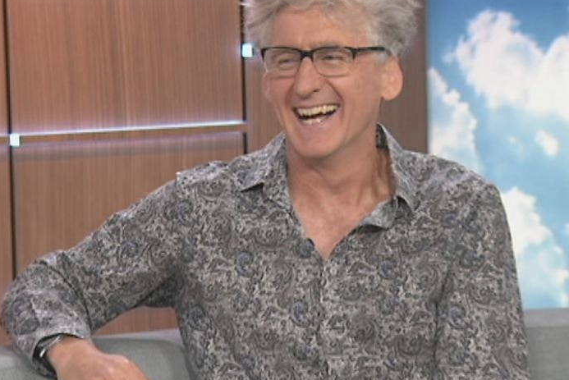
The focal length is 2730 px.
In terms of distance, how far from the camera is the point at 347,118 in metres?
4.03

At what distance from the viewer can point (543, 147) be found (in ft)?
28.0

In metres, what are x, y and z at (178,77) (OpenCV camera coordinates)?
(-0.31, -0.33, 8.00)

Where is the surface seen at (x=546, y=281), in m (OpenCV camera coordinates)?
(0.82, 0.29, 8.55)

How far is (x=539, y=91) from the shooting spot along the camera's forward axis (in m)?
8.52

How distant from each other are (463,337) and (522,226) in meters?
4.77

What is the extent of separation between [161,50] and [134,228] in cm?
392

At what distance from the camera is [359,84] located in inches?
160

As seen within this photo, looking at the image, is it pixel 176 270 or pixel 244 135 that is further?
pixel 244 135

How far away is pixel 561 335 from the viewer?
4192 mm

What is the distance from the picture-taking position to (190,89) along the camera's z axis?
806 cm

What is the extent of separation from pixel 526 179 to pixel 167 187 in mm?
4526

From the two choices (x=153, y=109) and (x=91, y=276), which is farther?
(x=153, y=109)

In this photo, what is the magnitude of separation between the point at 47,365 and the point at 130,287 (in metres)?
0.26

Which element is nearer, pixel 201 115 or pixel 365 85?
pixel 365 85

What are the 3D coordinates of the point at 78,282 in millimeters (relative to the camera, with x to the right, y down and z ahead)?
(-304, 137, 4026)

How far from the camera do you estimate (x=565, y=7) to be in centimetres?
840

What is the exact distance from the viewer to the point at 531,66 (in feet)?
27.9

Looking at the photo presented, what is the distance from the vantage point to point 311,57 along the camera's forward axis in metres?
4.02

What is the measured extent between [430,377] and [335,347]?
15 centimetres

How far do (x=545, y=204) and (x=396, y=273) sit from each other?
4.63 m
